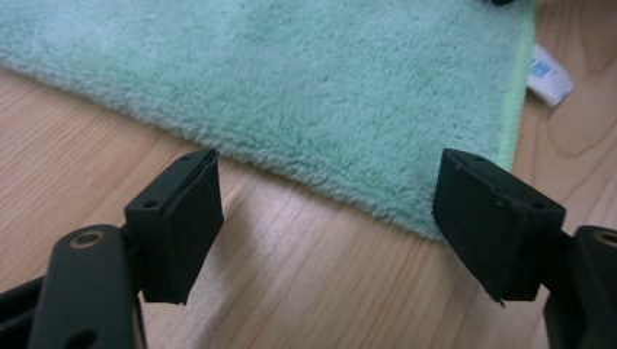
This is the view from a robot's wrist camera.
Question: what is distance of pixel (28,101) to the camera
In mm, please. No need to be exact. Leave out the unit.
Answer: 135

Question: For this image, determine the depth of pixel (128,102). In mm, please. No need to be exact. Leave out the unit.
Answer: 125

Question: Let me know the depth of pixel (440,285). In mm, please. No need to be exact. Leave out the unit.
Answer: 98

